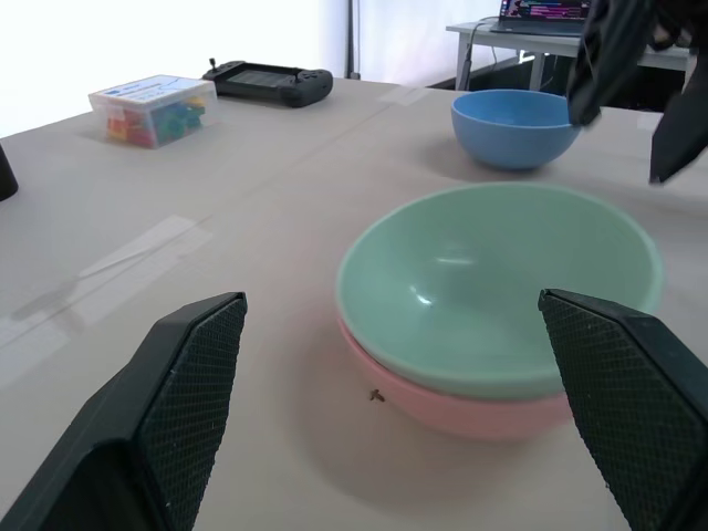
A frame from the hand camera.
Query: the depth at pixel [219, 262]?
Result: About 33.7 centimeters
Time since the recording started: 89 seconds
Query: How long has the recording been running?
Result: 89 seconds
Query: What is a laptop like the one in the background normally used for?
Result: Computer work, such as writing code
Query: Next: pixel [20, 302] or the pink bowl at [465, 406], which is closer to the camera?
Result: The pink bowl at [465, 406]
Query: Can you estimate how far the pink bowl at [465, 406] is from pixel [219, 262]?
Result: About 23.5 centimeters
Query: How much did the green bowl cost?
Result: The photo can't tell me that.
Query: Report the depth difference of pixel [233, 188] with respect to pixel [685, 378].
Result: About 38.9 centimeters
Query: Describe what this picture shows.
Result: A robot's dark gripper fingers frame a green bowl stacked in a pink one on a pale table, with a blue bowl, a clear box of colorful pieces, a black handheld device and a laptop further back.
